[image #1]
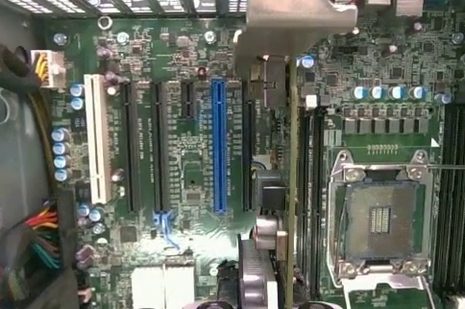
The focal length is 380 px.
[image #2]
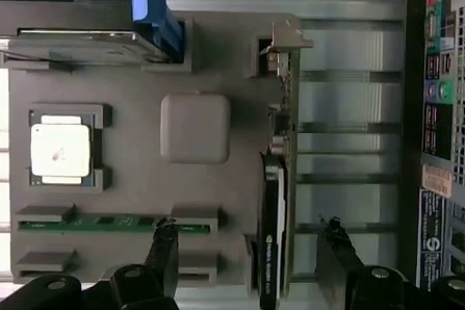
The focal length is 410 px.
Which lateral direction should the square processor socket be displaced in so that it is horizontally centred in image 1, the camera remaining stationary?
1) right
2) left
2
